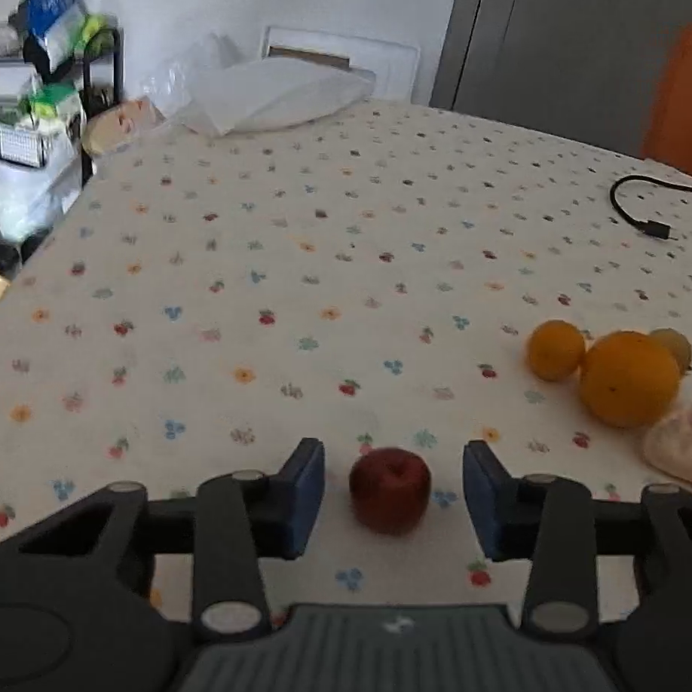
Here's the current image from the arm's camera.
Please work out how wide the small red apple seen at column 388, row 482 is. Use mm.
approximately 23 millimetres
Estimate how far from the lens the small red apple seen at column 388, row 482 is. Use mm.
approximately 153 millimetres
